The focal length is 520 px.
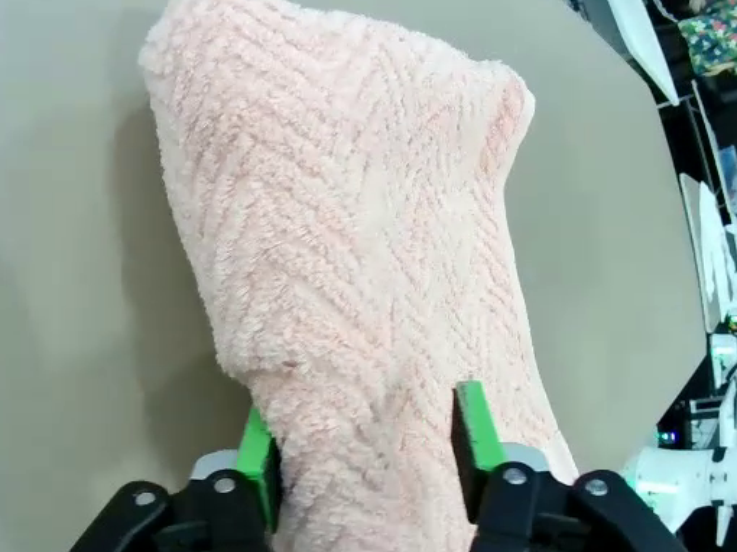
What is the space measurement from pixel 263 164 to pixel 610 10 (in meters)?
1.18

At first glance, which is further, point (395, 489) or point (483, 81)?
point (483, 81)

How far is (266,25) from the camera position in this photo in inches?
6.05

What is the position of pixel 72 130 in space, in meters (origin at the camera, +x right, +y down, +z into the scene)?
(-0.109, -0.053, 0.167)

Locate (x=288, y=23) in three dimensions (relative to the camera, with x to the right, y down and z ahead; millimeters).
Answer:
(-27, -83, 159)

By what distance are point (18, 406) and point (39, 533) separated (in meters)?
0.04

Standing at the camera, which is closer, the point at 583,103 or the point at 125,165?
the point at 125,165

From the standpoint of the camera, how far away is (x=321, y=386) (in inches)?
5.60

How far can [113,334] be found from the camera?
0.555 feet

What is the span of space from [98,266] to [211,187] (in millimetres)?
58

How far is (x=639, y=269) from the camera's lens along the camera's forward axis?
62.5 cm

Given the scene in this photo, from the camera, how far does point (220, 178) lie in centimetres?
14.8

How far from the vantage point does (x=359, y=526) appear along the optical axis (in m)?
0.14

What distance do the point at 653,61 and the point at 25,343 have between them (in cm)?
152.2

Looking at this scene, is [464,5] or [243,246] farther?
[464,5]

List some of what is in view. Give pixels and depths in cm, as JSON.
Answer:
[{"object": "towel", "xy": [347, 278], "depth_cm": 15.5}]

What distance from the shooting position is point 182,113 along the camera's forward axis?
0.15 m

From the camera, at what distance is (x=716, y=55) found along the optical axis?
7.634 ft
